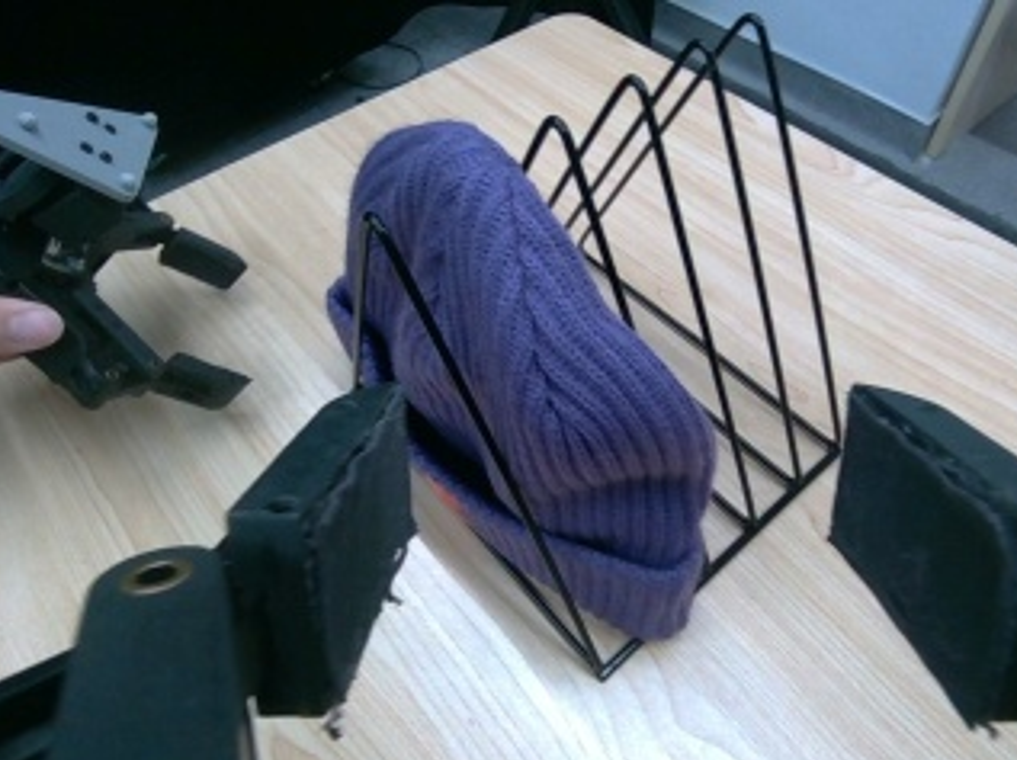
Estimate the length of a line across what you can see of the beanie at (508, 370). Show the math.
Actual size ≈ 19.4 cm
Opposite edges: (359, 172), (688, 607)
Size in the image = sqrt((688 - 359)^2 + (607 - 172)^2) = 545 px
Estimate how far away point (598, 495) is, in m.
0.23
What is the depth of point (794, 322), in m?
0.39
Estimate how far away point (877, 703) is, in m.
0.27
